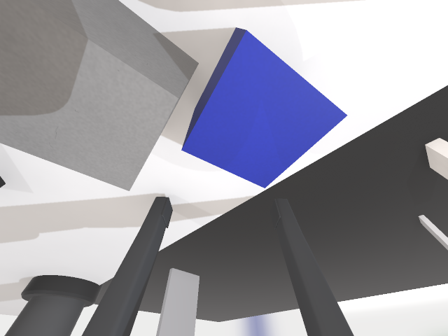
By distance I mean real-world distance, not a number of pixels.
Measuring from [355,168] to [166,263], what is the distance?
6.561ft

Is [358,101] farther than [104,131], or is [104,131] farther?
[358,101]

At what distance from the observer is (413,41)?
2.51 inches

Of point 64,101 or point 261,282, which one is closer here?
point 64,101

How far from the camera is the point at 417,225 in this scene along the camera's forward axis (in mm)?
1391

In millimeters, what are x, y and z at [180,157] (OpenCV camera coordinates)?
(-26, -6, 99)

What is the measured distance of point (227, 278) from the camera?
221.9cm

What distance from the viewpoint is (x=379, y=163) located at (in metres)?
0.94

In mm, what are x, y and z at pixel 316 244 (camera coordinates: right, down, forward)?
(876, 722, 1591)

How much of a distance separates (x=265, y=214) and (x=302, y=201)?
0.910 feet

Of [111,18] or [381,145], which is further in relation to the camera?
[381,145]

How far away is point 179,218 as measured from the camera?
140mm

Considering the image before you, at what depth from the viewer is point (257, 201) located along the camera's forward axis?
3.804ft

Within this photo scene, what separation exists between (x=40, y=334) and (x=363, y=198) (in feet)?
4.99

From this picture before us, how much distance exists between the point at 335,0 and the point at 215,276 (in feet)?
8.49

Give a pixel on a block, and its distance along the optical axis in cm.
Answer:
(87, 85), 3.4 cm

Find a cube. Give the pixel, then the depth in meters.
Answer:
(257, 113), 0.046 meters

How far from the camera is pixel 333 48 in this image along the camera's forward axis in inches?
2.55

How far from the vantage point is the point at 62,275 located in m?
0.23
